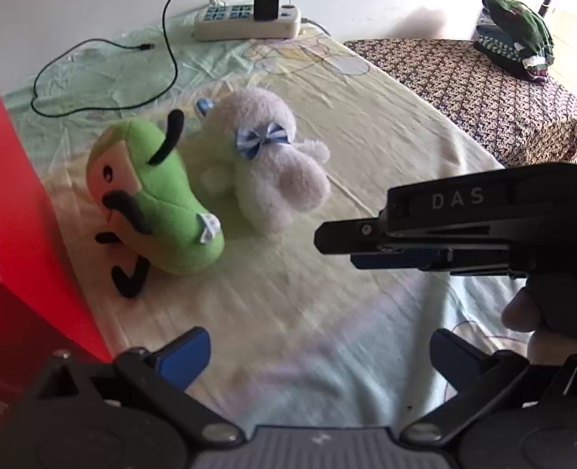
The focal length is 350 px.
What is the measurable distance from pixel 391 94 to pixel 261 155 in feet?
0.80

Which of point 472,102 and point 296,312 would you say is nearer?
point 296,312

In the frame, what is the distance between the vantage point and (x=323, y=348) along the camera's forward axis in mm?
205

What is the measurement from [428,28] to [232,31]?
30.00 inches

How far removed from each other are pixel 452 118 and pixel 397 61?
23.6 centimetres

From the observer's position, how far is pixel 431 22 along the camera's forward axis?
88.4cm

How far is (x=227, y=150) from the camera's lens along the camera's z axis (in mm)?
251

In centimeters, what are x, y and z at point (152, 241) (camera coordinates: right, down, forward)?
(-8.5, 0.4, 20.7)

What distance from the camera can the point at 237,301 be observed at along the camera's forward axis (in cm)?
22.5

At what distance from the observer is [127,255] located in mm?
244

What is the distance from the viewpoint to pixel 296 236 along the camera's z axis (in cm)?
25.6

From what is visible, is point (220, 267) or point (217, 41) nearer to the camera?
point (220, 267)

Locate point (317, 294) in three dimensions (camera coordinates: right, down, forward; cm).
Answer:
(1.9, 3.9, 22.7)

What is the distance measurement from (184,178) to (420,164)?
22.0 cm

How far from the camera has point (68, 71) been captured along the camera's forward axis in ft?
1.45

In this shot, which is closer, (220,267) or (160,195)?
(160,195)

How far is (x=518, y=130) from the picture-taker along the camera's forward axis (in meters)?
0.61

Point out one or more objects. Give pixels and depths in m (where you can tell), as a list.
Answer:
- blue bow (252, 143): 0.242 m
- red box (19, 273)
- green plush (159, 212): 0.201 m
- patterned brown cover (476, 91): 0.685 m
- white power strip (248, 23): 0.456 m
